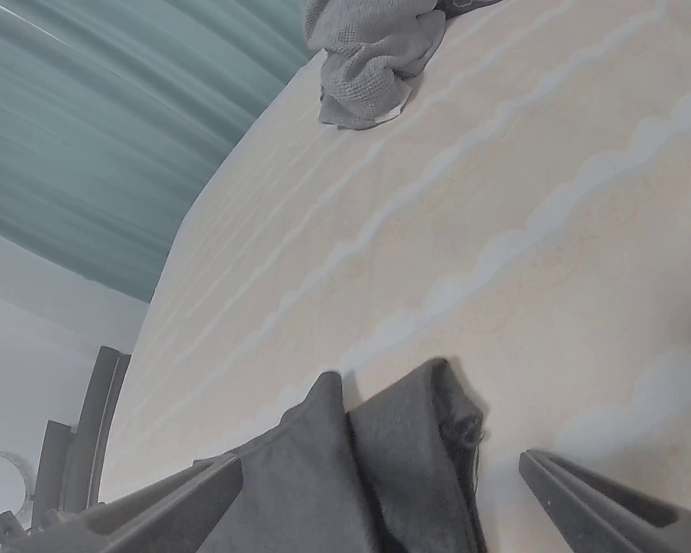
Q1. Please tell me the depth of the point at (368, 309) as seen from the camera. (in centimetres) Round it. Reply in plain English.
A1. Seen from the camera, the point at (368, 309) lies at a depth of 16 cm.

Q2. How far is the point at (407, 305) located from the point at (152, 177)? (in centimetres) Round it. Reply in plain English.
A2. Measured point to point, the point at (407, 305) and the point at (152, 177) are 184 cm apart.

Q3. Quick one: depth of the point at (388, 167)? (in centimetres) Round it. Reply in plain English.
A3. The point at (388, 167) is at a depth of 21 cm.

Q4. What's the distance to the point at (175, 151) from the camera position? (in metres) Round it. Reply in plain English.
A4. The point at (175, 151) sits 1.43 m from the camera.

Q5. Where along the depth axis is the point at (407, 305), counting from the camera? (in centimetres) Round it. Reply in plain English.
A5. Seen from the camera, the point at (407, 305) lies at a depth of 14 cm.

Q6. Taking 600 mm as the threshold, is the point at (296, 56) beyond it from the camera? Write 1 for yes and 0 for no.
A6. 1

